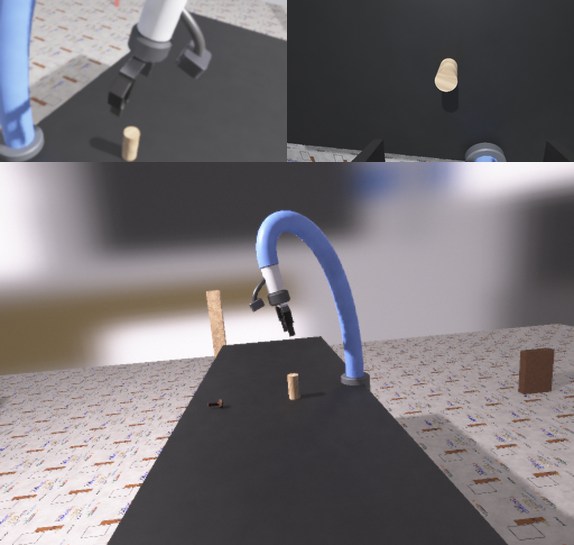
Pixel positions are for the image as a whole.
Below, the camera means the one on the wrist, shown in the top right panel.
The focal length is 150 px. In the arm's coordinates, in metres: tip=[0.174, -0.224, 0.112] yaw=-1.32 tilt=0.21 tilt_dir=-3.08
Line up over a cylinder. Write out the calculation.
Cylinder: at (447, 75)
Going straight down, the gripper lands at: (460, 69)
Error right in the picture ≈ -0.019 m
Error up in the picture ≈ 0.012 m (measured parallel to the ground, though from here the point appears below the landing spot)
Picture right, in the arm's axes = (cos(yaw), sin(yaw)) = (cos(-1.32), sin(-1.32)) = (0.248, -0.969)
Picture up, in the arm's axes = (-sin(yaw), cos(yaw)) = (0.969, 0.248)
Move = error right · picture right + error up · picture up = -0.019 · (0.248, -0.969) + 0.012 · (0.969, 0.248) = (0.007, 0.021) m
Target = tip + move = (0.174, -0.224) + (0.007, 0.021) = (0.181, -0.203) m
Distance to move = √(0.007² + 0.021²) = 0.022 m
Lined up to begin with (within 0.02 m)? 0.022 ≥ 0.02, so no
